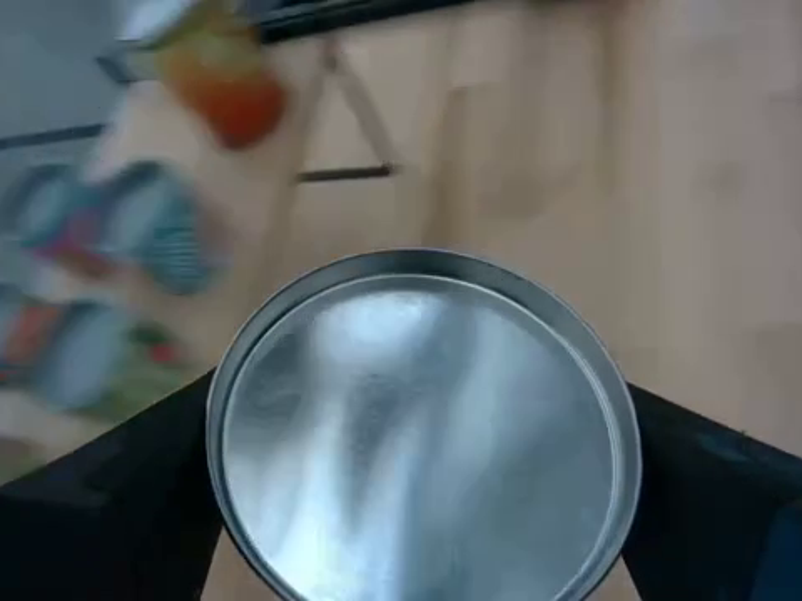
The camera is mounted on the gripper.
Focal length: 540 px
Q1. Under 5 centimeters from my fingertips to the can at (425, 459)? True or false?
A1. True.

